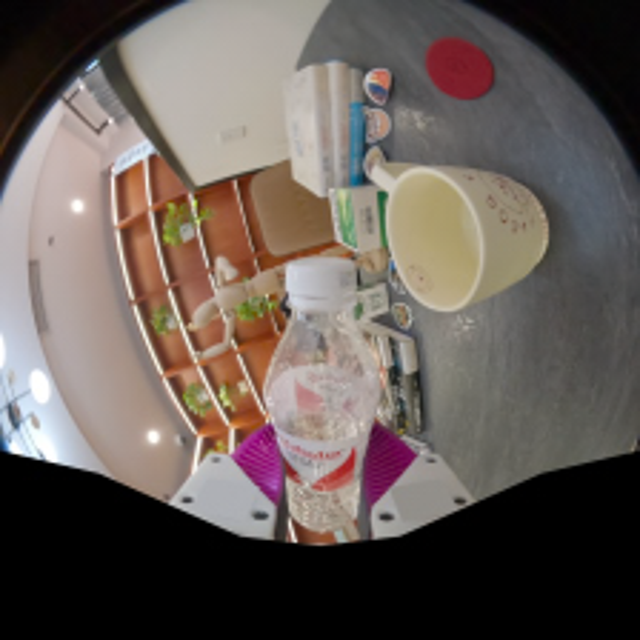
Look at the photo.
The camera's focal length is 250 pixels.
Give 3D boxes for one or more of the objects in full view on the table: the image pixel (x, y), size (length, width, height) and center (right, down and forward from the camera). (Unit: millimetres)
cream mug: [458, 238], [108, 87, 113], [112, -68, 146] mm

